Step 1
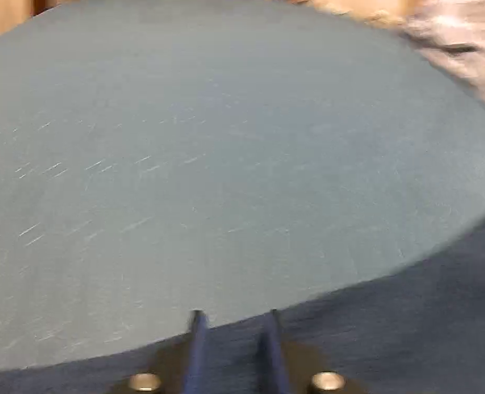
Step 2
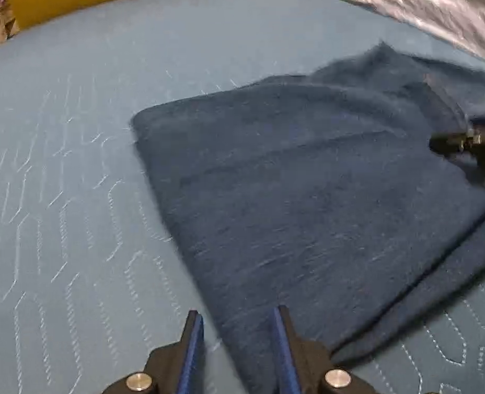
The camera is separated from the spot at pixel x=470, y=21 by 64.0cm.
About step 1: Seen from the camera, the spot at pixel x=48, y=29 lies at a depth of 60.5cm.
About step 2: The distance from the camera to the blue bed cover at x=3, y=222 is 15.9cm.
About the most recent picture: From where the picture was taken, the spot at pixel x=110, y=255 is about 14.1cm away.
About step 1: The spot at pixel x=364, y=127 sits 32.5cm from the camera.
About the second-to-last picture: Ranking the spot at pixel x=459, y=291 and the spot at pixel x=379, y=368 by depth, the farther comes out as the spot at pixel x=459, y=291.
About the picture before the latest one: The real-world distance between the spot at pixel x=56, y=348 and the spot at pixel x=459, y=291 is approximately 22.7cm.
